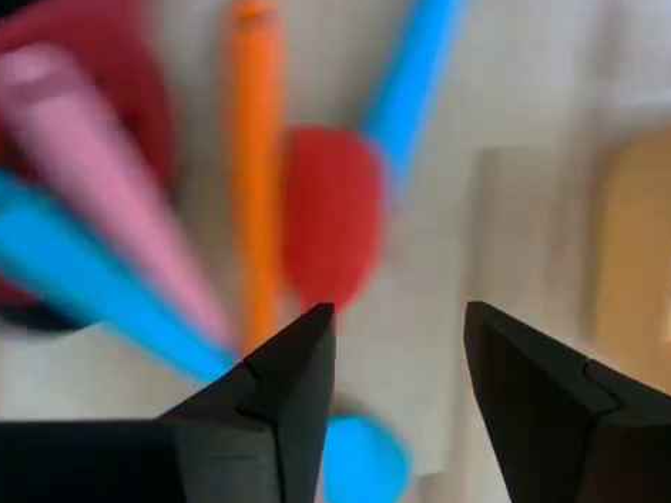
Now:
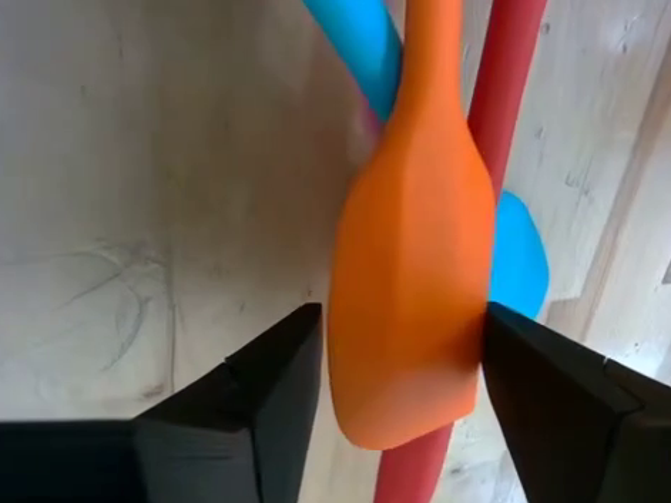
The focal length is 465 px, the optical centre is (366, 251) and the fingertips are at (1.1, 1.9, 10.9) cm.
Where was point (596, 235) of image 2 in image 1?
[444, 428]
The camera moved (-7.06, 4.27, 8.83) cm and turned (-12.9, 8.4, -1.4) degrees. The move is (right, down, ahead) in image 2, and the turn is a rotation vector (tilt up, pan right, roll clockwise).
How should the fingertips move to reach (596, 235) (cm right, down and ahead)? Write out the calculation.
In image 1: (444, 428)
Lens distortion: small
With the camera's turn undone = (444, 428) rotated by (12.9, -8.4, 1.4) degrees = (370, 315)
Parallax in x = 370 - 596 = -226 px
Pixels from centre = 370 - 366 = 4 px
Depth = (focal length * move right - pixels from centre * move ahead) / parallax = (465 * (-7.06) - 4 * 8.83) / (-226) = (-3282.9 - 35.32) / (-226) = -3318.22 / (-226) = 14.7 cm
Right of the camera = (x - centre x) * depth / focal length = (596 - 366) * 14.7 / 465 = 7.3 cm
Down from the camera = (y - centre y) * depth / focal length = (235 - 251) * 14.7 / 465 = -0.5 cm
Offset = (right, down, depth) - fingertips = (7.3, -0.5, 14.7) - (1.1, 1.9, 10.9) = (6.2, -2.4, 3.8) cm
Would the fingertips close on that exact spot? no
